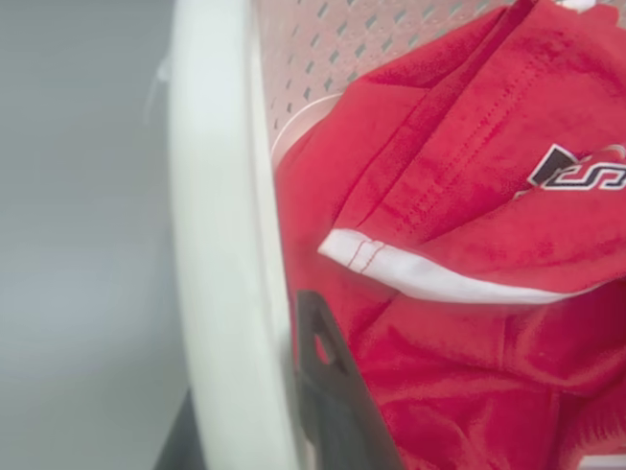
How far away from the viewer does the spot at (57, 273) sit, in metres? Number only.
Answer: 0.212
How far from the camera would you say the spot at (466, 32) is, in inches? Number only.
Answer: 8.6
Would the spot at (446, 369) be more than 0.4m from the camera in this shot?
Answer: no
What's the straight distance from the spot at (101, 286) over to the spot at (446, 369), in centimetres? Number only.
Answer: 15.7
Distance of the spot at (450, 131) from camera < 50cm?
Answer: yes
